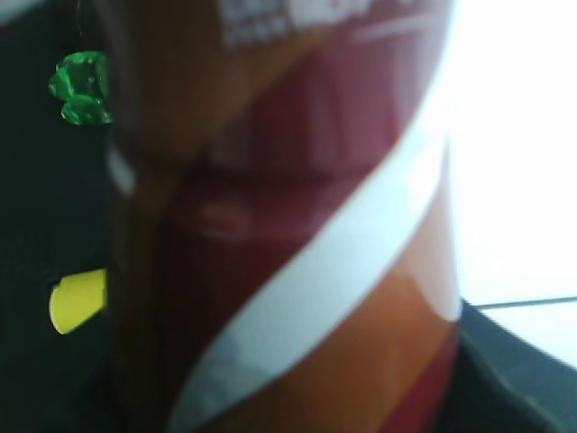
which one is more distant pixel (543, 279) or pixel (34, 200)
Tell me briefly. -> Pixel (543, 279) sits farther back.
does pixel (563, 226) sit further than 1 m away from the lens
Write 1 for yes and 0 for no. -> 0
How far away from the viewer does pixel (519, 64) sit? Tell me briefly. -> 0.450 m from the camera.
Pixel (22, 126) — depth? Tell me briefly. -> 0.377 m, roughly.
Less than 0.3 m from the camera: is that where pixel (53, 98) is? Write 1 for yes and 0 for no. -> 0
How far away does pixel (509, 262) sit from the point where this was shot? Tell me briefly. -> The depth is 0.460 m.
